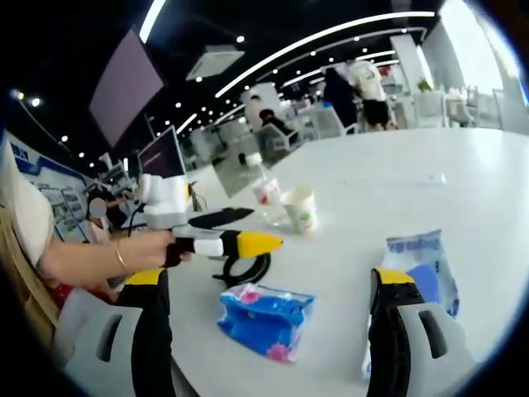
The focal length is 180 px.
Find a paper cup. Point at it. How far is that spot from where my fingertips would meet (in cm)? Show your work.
Where the fingertips would meet: pixel (282, 267), depth ≈ 12.8 cm
Paper cup: pixel (303, 211), depth ≈ 32.7 cm
Forward = object depth − fingertip depth = 32.7 − 12.8 = 19.9 cm
Right of the fingertips ≈ 5.7 cm
Down from the fingertips ≈ -2.5 cm
Total distance = √(forward² + right² + down²) = √(19.9² + 5.7² + (-2.5)²) = 20.9 cm
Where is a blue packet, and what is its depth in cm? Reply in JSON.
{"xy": [265, 318], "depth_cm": 18.6}
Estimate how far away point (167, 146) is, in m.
0.62
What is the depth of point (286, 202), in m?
0.35
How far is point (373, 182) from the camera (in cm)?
41.1
